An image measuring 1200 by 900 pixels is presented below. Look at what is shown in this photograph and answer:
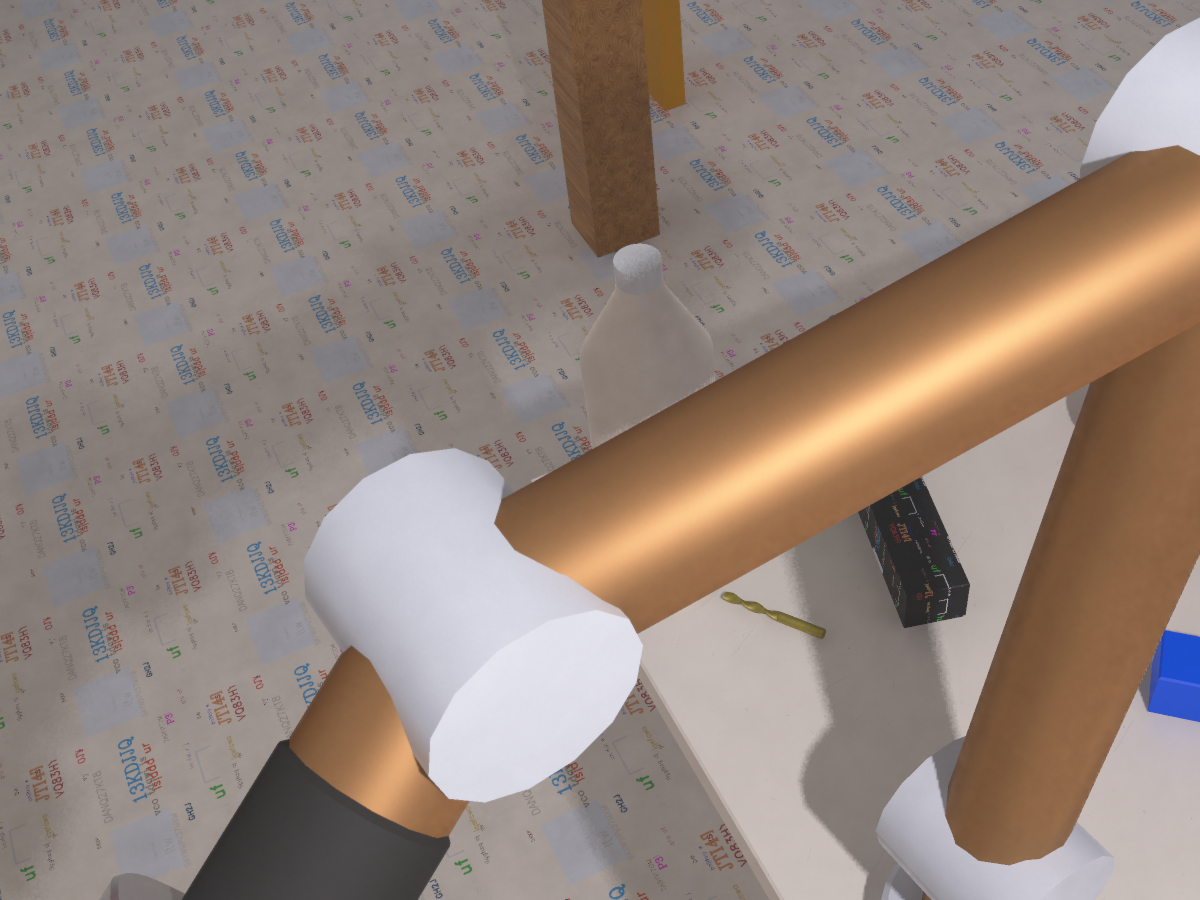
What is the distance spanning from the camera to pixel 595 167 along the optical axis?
2.39 meters

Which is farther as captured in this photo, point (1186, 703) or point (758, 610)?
point (758, 610)

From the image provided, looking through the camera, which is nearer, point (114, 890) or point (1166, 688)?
point (114, 890)

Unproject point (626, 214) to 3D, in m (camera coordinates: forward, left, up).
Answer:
(2.488, -0.045, 0.397)

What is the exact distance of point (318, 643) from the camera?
6.641 feet

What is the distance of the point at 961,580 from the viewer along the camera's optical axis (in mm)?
1056

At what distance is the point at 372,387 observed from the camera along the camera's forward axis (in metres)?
2.36

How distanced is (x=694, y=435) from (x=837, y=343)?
6.0cm

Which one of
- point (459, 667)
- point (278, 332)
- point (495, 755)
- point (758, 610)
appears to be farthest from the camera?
point (278, 332)

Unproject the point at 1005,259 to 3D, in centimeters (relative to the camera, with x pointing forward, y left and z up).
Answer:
(52.0, -14.3, 6.7)

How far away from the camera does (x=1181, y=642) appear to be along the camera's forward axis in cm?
100.0

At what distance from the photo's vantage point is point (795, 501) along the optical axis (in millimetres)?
516

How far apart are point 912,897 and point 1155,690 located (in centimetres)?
23.3

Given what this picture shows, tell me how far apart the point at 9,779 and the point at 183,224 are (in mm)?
1150

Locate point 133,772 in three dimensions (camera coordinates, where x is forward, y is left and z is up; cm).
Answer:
(191.0, 60.4, -41.7)

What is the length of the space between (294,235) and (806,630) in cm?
179.6

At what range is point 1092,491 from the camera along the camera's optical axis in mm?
626

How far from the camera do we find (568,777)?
1.85m

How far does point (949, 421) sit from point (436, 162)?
7.697 feet

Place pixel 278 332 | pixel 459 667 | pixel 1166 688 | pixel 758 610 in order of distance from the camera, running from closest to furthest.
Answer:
1. pixel 459 667
2. pixel 1166 688
3. pixel 758 610
4. pixel 278 332

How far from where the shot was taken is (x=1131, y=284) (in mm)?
514

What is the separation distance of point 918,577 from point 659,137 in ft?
5.98
